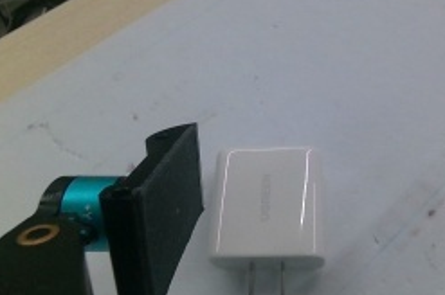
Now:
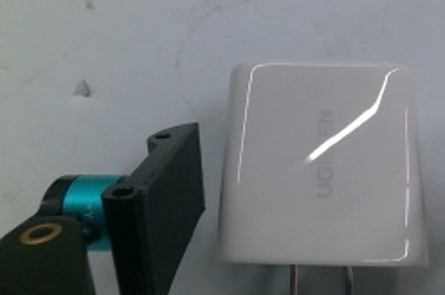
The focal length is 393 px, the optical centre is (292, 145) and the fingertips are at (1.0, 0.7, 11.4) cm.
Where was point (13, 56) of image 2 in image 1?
[89, 151]
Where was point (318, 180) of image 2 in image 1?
[261, 211]
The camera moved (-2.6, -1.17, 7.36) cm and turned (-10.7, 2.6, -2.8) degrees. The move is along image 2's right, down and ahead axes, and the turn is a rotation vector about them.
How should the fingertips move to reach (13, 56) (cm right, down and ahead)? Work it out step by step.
Same point in image 1: (89, 151)
Lens distortion: small
Without the rotation = (89, 151) rotated by (10.7, -2.6, 2.8) degrees = (64, 65)
Shift in x = 64 - 13 = 51 px
Pixels from centre = 64 - 292 = -228 px
Depth = (focal length * move right - pixels from centre * move ahead) / shift = (393 * (-2.6) - (-228) * 7.36) / 51 = (-1021.8 - (-1678.08)) / 51 = 656.28 / 51 = 12.9 cm
Right of the camera ≈ -9.3 cm
Down from the camera ≈ -3.0 cm
Offset = (right, down, depth) - fingertips = (-9.3, -3.0, 12.9) - (1.0, 0.7, 11.4) = (-10.3, -3.7, 1.5) cm
Would closing now pinch that exact spot? no
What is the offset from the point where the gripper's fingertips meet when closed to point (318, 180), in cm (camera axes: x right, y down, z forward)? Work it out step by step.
Same point in image 1: (261, 211)
Lens distortion: small
Without the rotation = (261, 211) rotated by (10.7, -2.6, 2.8) degrees = (242, 135)
Shift in x = 242 - 318 = -76 px
Pixels from centre = 242 - 292 = -50 px
Depth = (focal length * move right - pixels from centre * move ahead) / shift = (393 * (-2.6) - (-50) * 7.36) / (-76) = (-1021.8 - (-368)) / (-76) = -653.8 / (-76) = 8.6 cm
Right of the camera = (x - centre x) * depth / focal length = (318 - 292) * 8.6 / 393 = 0.6 cm
Down from the camera = (y - centre y) * depth / focal length = (180 - 145) * 8.6 / 393 = 0.8 cm
Offset = (right, down, depth) - fingertips = (0.6, 0.8, 8.6) - (1.0, 0.7, 11.4) = (-0.4, 0.1, -2.8) cm
Would closing now pinch that exact spot? maybe
